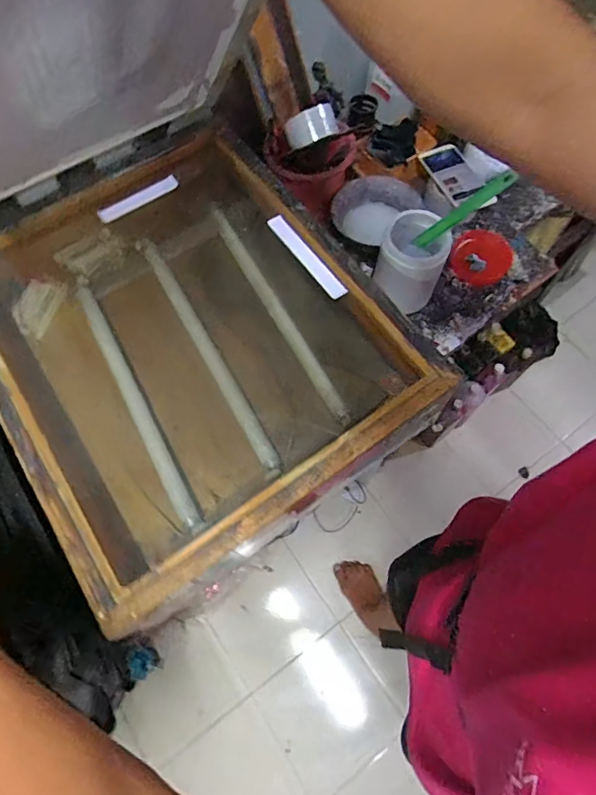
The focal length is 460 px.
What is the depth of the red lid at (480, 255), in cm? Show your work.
Opposite edges: (447, 258), (514, 258)
True span ≈ 11.6 cm
Span in the image = 514 - 447 = 67 px
Distance = focal length * true span / span in the image = 460 * 11.6 / 67 = 79.6 cm
